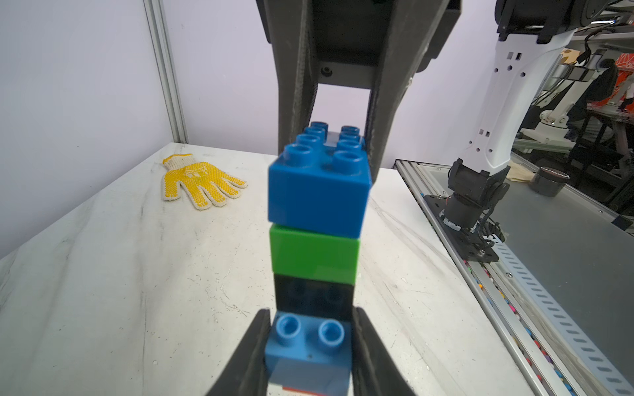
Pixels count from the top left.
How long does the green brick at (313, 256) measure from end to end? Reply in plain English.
The real-world length of the green brick at (313, 256) comes to approximately 3.0 cm.

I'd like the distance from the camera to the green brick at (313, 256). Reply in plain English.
The green brick at (313, 256) is at a depth of 7.7 cm.

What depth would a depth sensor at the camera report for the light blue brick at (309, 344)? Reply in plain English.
The depth of the light blue brick at (309, 344) is 7.7 cm.

